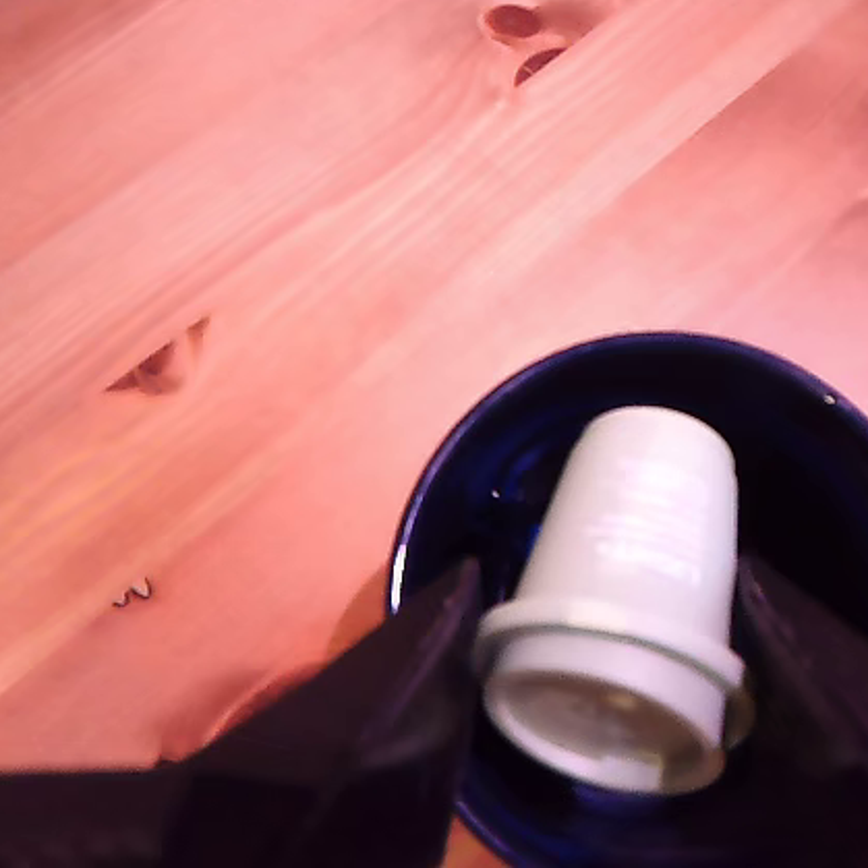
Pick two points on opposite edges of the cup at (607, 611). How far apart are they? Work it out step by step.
Actual size ≈ 4.5 cm
Opposite edges: (596, 419), (618, 789)
Apparent size = √((618 - 596)² + (789 - 419)²) = 371 px
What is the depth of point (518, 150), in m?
0.275
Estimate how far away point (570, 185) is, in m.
0.271
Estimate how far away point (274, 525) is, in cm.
23.3
